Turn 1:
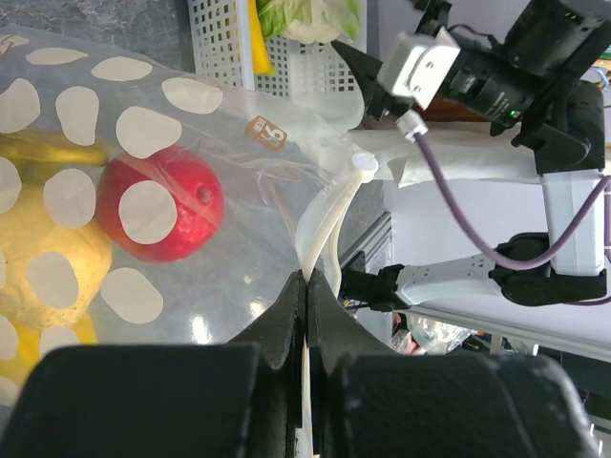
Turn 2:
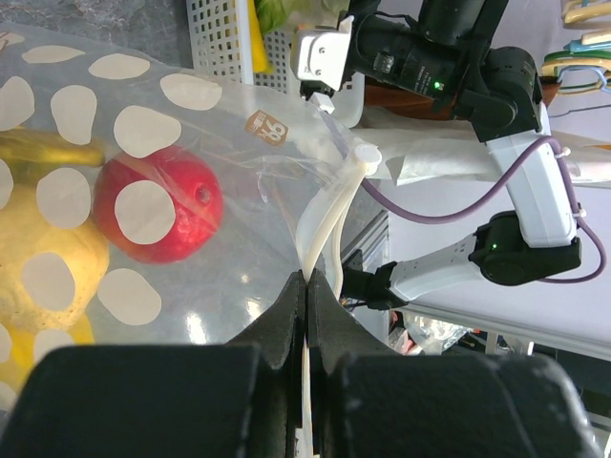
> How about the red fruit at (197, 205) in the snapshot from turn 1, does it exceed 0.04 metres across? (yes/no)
Yes
